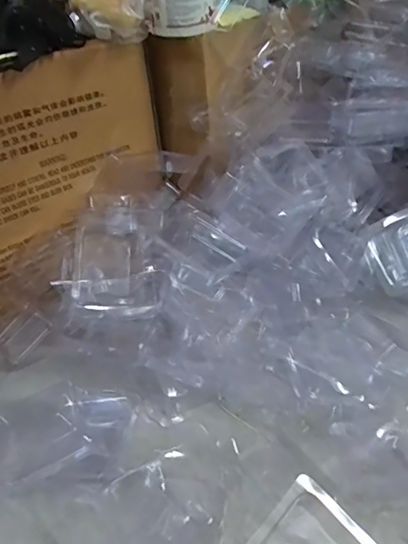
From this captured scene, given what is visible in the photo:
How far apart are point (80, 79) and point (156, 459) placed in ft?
1.271

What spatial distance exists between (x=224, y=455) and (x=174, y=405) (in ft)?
0.234

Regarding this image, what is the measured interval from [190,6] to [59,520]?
0.489 m

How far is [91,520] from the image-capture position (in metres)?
0.339

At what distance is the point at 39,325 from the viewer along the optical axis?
0.430 metres

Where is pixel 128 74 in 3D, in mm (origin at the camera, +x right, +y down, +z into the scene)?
(-86, -225, 508)

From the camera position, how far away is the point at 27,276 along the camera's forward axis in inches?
21.28

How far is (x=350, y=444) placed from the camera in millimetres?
383

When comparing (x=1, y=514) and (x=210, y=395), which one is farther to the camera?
(x=210, y=395)

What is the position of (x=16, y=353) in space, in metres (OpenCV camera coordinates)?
(-0.181, 0.078, 0.432)

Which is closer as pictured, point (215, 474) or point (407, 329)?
point (215, 474)

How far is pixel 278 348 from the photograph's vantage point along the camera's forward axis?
43.2 cm

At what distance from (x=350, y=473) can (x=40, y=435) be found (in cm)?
26.4

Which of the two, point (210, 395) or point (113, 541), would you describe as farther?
point (210, 395)

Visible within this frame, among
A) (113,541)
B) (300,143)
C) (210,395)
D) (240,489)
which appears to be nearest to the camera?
(113,541)

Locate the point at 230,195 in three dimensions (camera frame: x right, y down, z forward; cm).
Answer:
(2.7, -7.9, 46.7)

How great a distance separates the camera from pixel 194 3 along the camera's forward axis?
1.521 ft

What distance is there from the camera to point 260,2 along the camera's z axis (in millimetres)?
526

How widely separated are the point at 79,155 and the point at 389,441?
428 millimetres

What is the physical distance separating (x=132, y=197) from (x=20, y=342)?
0.211 m

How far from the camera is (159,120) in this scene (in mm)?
563

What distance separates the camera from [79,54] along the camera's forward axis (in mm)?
462

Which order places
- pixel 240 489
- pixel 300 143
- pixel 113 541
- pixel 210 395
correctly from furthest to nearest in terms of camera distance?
1. pixel 300 143
2. pixel 210 395
3. pixel 240 489
4. pixel 113 541
